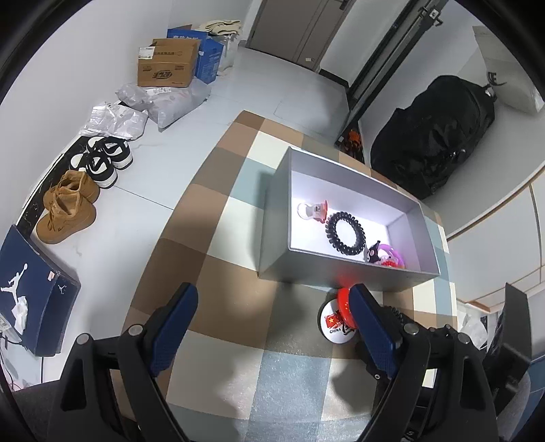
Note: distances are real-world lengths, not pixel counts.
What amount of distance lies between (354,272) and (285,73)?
1957mm

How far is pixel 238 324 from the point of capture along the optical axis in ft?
0.483

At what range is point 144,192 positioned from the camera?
606mm

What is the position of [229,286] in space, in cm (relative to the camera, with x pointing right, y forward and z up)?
(-3.4, 15.9, -4.3)

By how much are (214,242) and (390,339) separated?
147 mm

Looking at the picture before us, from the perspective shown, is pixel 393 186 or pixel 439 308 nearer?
pixel 439 308

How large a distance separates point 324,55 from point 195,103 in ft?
5.698

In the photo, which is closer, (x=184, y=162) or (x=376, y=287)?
(x=376, y=287)

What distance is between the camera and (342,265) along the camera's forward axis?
13.7cm

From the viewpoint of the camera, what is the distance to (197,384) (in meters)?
0.114

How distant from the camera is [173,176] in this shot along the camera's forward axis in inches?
26.41

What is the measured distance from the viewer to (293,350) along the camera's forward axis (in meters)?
0.151

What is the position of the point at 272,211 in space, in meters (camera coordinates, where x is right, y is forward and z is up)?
(0.001, 0.172, 0.017)

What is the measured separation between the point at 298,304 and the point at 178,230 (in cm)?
11.9

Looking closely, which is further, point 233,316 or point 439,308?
point 439,308

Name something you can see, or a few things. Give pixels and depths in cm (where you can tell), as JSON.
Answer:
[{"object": "black bag", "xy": [433, 136], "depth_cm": 35.5}, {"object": "red-and-clear clip", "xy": [313, 211]}, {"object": "blue shoebox", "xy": [31, 289]}, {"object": "black coil hair tie", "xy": [346, 233]}, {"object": "purple ring", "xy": [392, 253]}]

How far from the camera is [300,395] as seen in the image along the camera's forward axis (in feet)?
0.433

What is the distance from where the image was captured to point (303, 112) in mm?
1172
